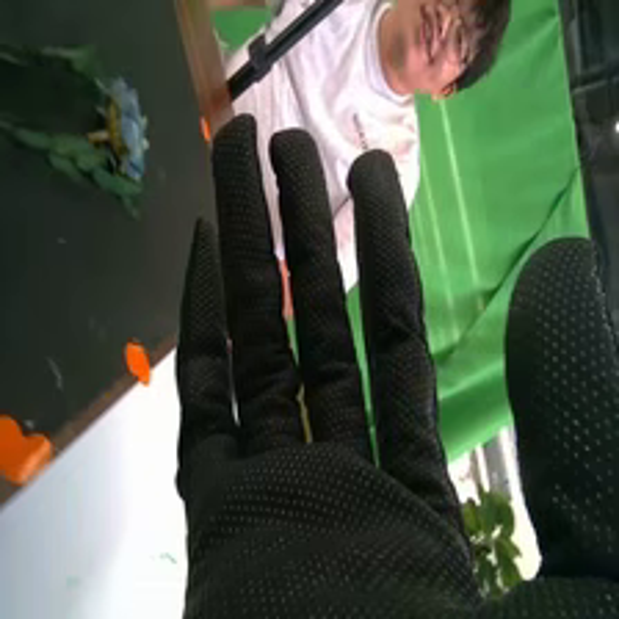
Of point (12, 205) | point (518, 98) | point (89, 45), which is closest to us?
point (12, 205)

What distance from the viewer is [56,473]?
0.16 metres

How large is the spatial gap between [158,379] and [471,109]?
1411 mm

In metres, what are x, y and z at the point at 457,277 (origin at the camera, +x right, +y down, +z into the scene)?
(0.688, -0.079, 1.479)

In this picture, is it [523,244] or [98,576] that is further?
[523,244]

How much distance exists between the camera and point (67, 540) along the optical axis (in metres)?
0.16

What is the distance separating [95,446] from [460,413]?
5.543 feet

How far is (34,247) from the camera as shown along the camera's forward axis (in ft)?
0.57

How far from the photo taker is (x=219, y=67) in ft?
1.67

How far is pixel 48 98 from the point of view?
201 mm

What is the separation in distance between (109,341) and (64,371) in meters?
0.03

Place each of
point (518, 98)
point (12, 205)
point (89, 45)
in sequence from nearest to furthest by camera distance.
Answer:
point (12, 205)
point (89, 45)
point (518, 98)

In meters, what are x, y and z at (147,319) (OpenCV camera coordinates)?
(-0.131, 0.005, 0.247)

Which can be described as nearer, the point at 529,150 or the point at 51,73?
the point at 51,73

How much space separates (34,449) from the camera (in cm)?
15.6

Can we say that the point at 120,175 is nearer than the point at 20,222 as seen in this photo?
No

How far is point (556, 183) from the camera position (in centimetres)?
128.7

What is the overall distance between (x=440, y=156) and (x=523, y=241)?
16.94 inches

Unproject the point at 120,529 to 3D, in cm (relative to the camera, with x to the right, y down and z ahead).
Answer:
(-11.8, 7.7, 19.0)

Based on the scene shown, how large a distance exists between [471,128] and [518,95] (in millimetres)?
178

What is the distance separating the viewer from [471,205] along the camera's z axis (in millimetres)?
1396

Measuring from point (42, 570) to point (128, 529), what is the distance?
4.8 cm

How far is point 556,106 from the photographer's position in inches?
48.03
